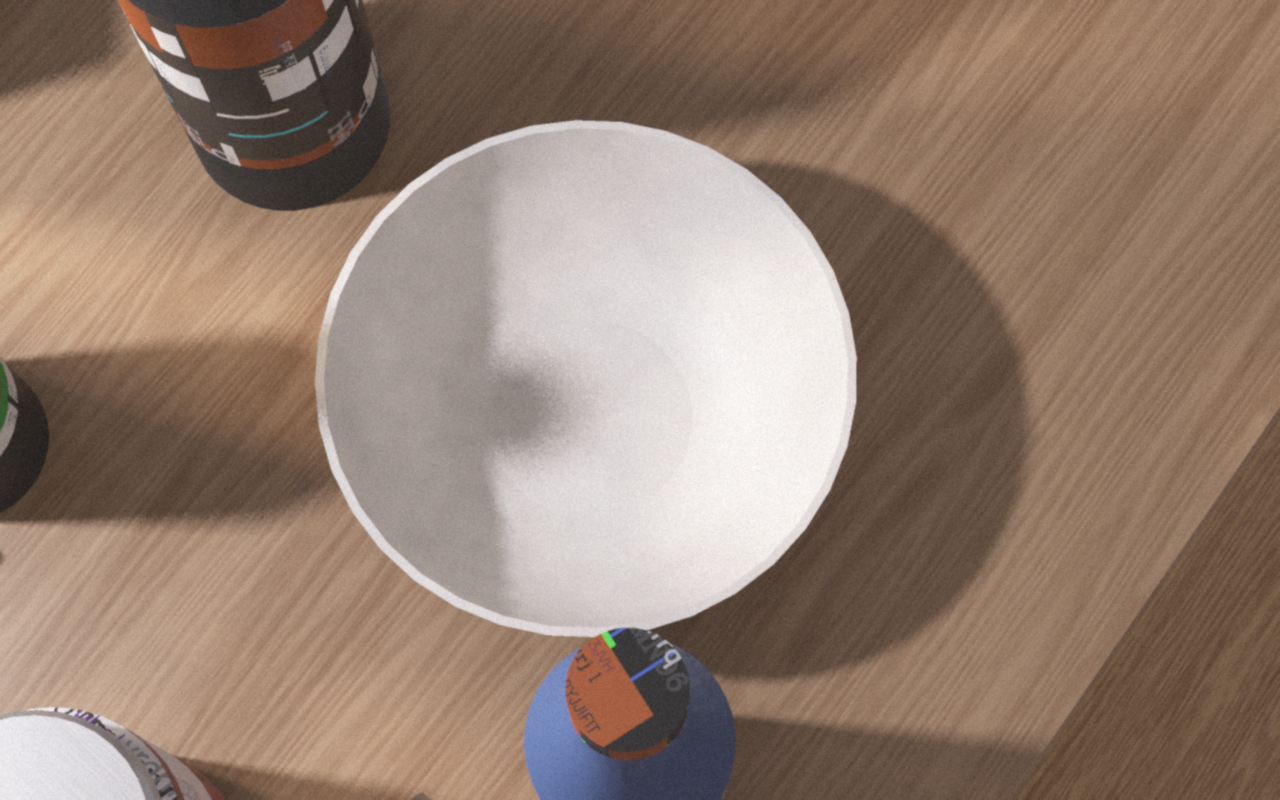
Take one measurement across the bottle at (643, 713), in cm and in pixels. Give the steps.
True span ≈ 5.7 cm
Edges: (528, 713), (731, 713)
Span in the image = 731 − 528 = 203 px
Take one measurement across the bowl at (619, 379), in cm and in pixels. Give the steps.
True span ≈ 18.2 cm
Edges: (315, 379), (855, 379)
Span in the image = 855 − 315 = 540 px
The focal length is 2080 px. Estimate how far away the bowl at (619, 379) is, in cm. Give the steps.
Distance = focal length × true span / span in the image = 2080 × 18.2 / 540 = 70.1 cm
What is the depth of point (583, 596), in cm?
71.4
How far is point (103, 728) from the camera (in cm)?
61.9
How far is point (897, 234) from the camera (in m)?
0.78
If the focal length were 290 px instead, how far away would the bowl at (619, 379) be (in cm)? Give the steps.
Distance = focal length × true span / span in the image = 290 × 18.2 / 540 = 9.8 cm
